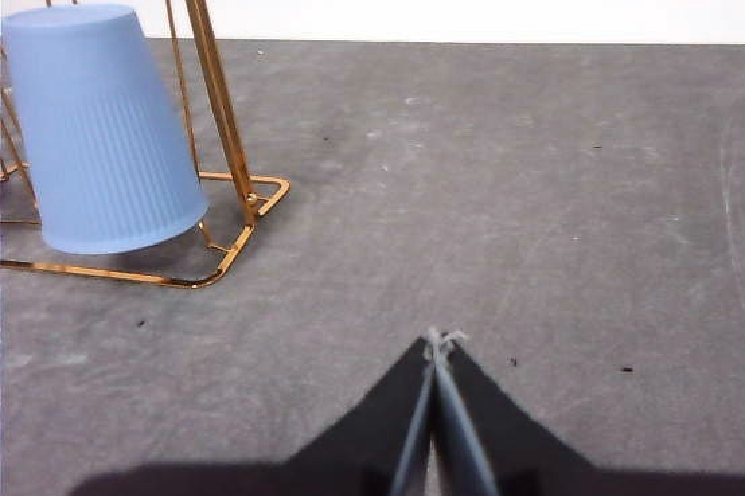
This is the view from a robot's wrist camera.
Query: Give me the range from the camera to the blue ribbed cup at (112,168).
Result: Approximately 290 millimeters.
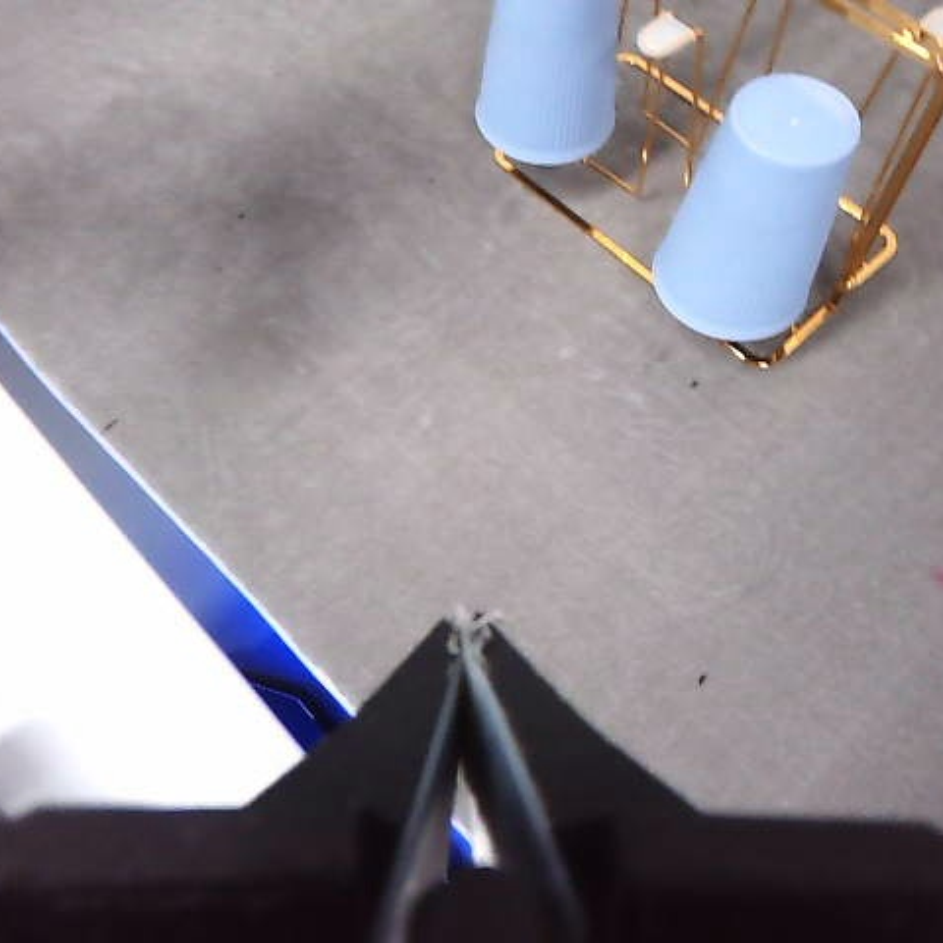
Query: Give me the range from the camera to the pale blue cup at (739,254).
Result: Approximately 416 millimeters.
